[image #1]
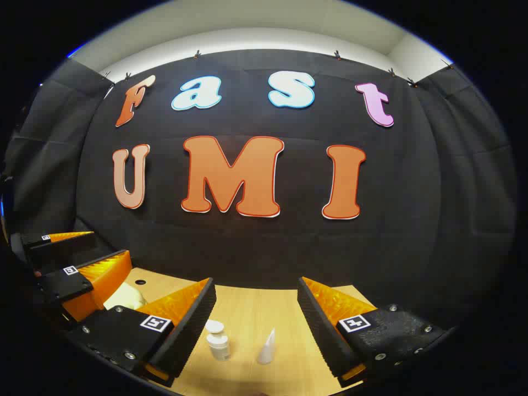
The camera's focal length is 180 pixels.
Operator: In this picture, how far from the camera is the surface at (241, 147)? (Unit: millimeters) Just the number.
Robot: 598
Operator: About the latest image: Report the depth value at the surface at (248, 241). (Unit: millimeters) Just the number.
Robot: 631
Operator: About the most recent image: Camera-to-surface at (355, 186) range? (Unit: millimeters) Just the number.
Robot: 604
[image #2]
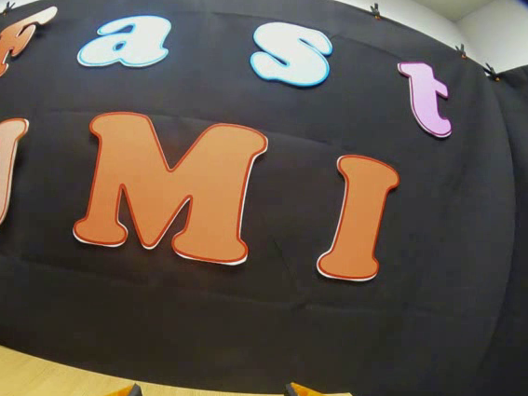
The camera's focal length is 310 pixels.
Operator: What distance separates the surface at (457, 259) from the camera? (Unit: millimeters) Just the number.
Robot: 697
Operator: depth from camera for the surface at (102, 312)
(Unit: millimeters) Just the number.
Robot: 532
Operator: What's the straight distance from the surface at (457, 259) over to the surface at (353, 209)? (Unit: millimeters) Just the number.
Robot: 382
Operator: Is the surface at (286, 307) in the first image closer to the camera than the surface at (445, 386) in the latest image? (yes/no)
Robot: Yes.
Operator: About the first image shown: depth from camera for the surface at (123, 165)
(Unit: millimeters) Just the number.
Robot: 604
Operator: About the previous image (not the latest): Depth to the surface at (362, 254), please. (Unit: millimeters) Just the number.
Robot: 631
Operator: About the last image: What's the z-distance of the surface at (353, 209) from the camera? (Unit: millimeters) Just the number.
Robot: 641
